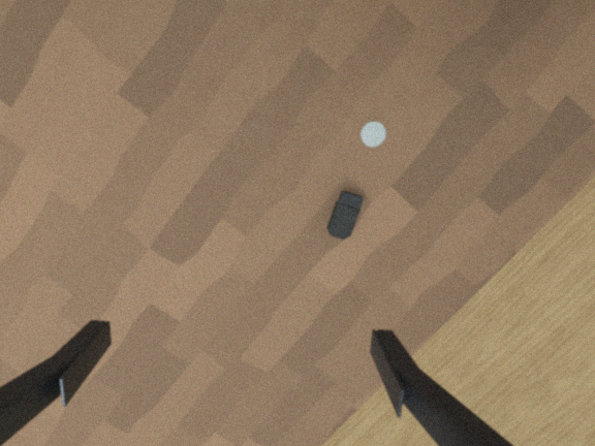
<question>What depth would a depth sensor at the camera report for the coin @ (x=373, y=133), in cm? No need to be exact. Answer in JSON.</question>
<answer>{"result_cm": 41}</answer>
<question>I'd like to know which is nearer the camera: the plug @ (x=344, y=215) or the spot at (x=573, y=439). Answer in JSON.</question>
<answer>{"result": "plug @ (x=344, y=215)"}</answer>
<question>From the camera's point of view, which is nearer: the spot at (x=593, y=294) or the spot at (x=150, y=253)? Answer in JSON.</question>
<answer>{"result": "spot at (x=150, y=253)"}</answer>
